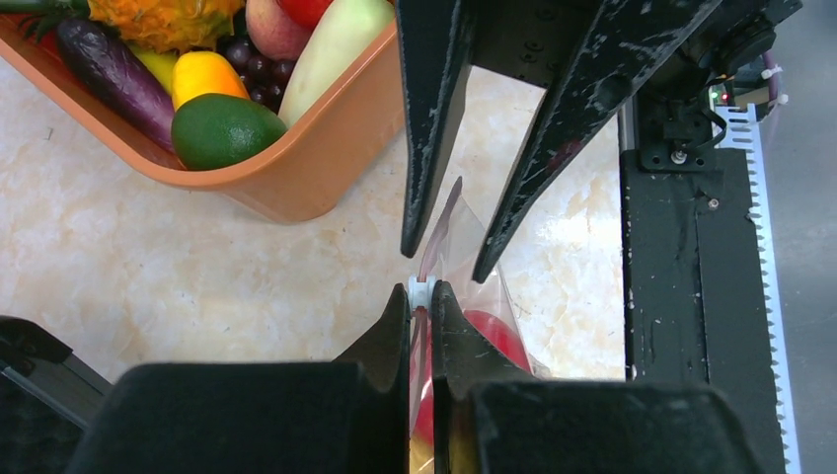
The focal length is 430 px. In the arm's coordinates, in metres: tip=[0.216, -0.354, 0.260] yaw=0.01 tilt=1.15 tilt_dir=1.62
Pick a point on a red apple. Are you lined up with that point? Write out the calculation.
Red apple: at (306, 20)
Going straight down, the gripper lands at: (448, 334)
Offset right in the picture ≈ -0.098 m
Offset up in the picture ≈ 0.219 m
Picture right, in the arm's axes = (cos(yaw), sin(yaw)) = (cos(0.01), sin(0.01)) = (1.000, 0.010)
Picture up, in the arm's axes = (-sin(yaw), cos(yaw)) = (-0.010, 1.000)
Move = offset right * picture right + offset up * picture up = -0.098 * (1.000, 0.010) + 0.219 * (-0.010, 1.000) = (-0.100, 0.218) m
New position = tip + move = (0.216, -0.354) + (-0.100, 0.218) = (0.116, -0.136) m
Distance to move = sqrt((-0.100)^2 + 0.218^2) = 0.240 m
Lined up (within 0.02 m)? 0.240 >= 0.02, so no
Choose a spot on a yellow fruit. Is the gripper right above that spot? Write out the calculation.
Yellow fruit: at (204, 74)
Going straight down, the gripper lands at: (448, 334)
Offset right in the picture ≈ -0.183 m
Offset up in the picture ≈ 0.189 m
Picture right, in the arm's axes = (cos(yaw), sin(yaw)) = (cos(0.01), sin(0.01)) = (1.000, 0.010)
Picture up, in the arm's axes = (-sin(yaw), cos(yaw)) = (-0.010, 1.000)
Move = offset right * picture right + offset up * picture up = -0.183 * (1.000, 0.010) + 0.189 * (-0.010, 1.000) = (-0.185, 0.187) m
New position = tip + move = (0.216, -0.354) + (-0.185, 0.187) = (0.031, -0.167) m
Distance to move = sqrt((-0.185)^2 + 0.187^2) = 0.263 m
Lined up (within 0.02 m)? 0.263 >= 0.02, so no
